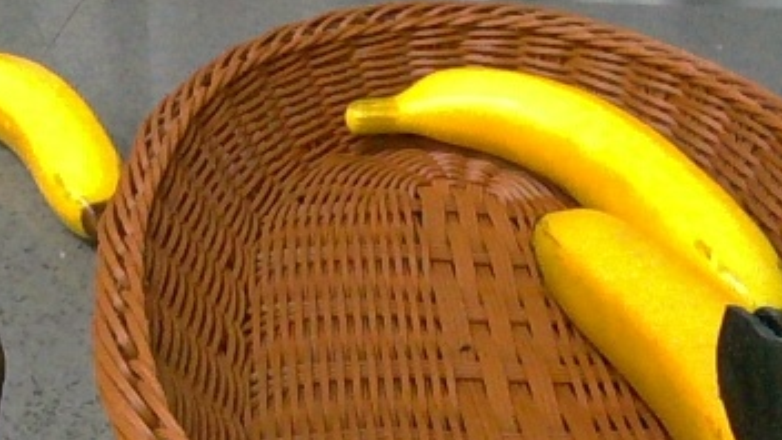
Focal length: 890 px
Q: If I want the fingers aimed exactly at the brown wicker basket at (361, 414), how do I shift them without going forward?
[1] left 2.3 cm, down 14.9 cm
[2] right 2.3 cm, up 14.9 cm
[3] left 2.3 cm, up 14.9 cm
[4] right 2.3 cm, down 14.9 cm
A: [4] right 2.3 cm, down 14.9 cm
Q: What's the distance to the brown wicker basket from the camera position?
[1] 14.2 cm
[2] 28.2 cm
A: [2] 28.2 cm
